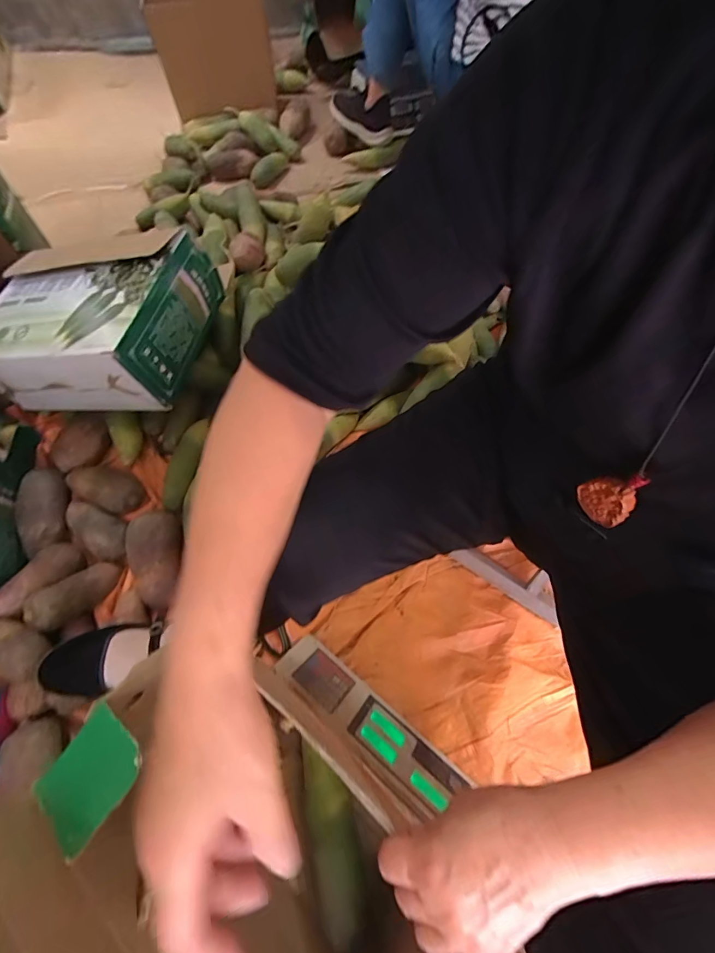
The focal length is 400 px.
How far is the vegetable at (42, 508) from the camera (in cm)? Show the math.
Opposite edges: (32, 469), (32, 558)
Real span ≈ 15.7 cm
Apparent span = 558 − 469 = 89 px
Depth = focal length × real span / apparent span = 400 × 15.7 / 89 = 70.6 cm
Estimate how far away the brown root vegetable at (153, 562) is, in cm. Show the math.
Opposite edges: (159, 510), (159, 615)
Real span ≈ 17.6 cm
Apparent span = 615 − 510 = 105 px
Depth = focal length × real span / apparent span = 400 × 17.6 / 105 = 67.0 cm
